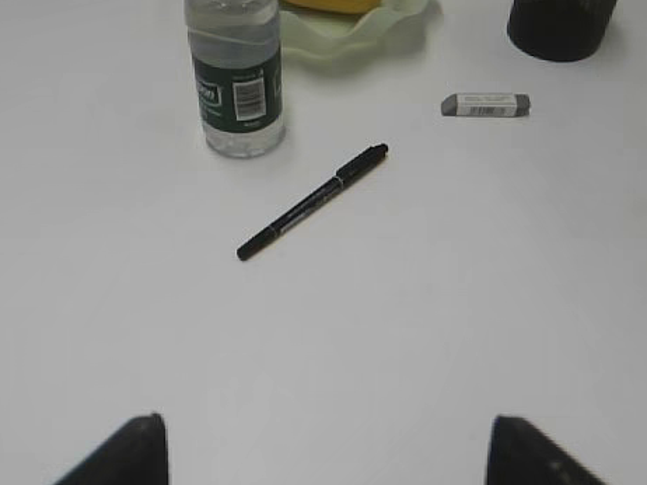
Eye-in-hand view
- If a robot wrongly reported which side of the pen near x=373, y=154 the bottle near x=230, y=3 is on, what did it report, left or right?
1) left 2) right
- 2
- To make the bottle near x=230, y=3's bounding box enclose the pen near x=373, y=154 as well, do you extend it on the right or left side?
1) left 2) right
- 2
